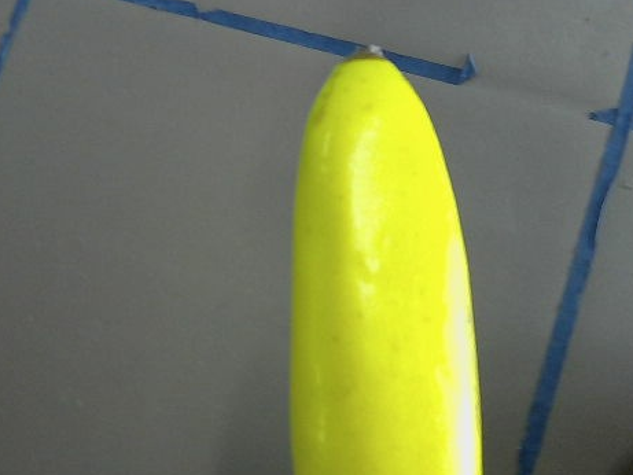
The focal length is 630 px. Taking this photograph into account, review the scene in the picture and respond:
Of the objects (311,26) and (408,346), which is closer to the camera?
(408,346)

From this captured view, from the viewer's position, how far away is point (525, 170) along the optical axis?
1.175 ft

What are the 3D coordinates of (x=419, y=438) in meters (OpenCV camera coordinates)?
(0.018, 0.034, 0.110)

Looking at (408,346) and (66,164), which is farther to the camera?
(66,164)

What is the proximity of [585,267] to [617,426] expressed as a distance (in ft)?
0.275

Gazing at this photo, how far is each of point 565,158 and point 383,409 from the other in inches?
11.21

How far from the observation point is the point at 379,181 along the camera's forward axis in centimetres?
12.5

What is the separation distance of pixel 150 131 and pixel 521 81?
0.231 metres

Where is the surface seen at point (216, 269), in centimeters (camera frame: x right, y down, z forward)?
(-6.1, 1.9, 38.8)

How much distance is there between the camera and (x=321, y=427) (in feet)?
0.384

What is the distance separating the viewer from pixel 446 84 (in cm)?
37.3

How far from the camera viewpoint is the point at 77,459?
0.391m

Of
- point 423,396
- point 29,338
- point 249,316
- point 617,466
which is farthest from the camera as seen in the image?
point 29,338

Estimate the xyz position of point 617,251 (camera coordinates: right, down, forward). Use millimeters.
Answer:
(163, 8, 344)

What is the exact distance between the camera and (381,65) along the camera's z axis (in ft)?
0.483

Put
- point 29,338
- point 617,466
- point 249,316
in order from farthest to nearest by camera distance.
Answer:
point 29,338, point 249,316, point 617,466

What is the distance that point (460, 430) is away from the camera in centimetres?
11.4

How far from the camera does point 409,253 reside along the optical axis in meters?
0.120

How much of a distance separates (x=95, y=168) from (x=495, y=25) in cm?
26.5

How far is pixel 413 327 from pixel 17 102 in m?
0.397

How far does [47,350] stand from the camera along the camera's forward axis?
403mm

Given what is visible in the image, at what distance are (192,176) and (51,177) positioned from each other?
9.8cm

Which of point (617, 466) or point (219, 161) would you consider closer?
point (617, 466)
